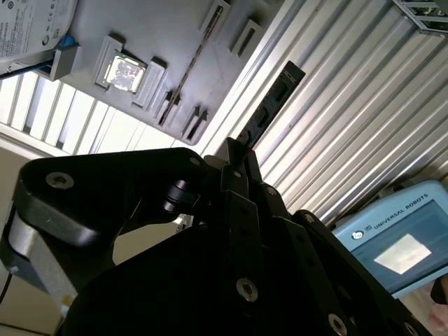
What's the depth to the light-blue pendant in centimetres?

40.3

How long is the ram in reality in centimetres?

4.8

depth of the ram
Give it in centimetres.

14.1

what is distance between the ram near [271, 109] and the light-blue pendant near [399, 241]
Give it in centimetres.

37.8

